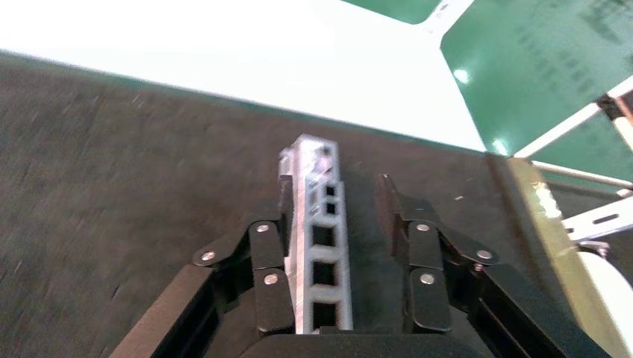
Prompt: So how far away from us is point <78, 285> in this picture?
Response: 0.140 m

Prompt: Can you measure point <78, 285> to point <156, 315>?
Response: 0.084 m

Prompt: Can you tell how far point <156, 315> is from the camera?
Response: 0.084 m

